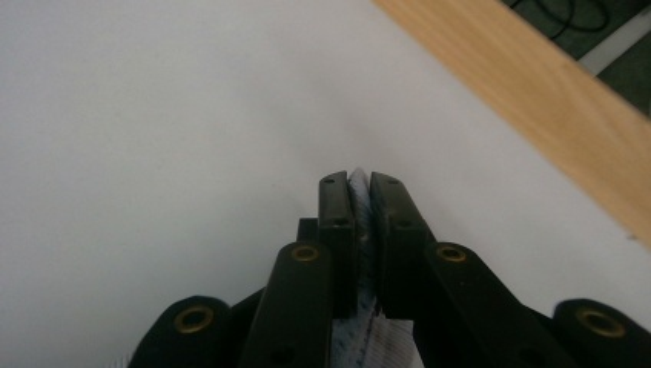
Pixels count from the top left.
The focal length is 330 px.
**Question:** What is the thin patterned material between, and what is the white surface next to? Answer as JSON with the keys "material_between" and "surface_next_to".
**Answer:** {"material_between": "the gripper fingers", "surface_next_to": "the wooden strip"}

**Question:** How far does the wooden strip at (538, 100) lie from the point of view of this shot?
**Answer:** 212 mm from the camera.

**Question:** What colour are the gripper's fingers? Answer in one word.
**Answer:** Black

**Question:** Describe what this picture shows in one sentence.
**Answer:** A black robot gripper holds a thin piece of pale, patterned material between its fingers above a plain white surface, with a strip of light wood along the upper right.

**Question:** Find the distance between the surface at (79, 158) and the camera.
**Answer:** It's about 149 mm away.

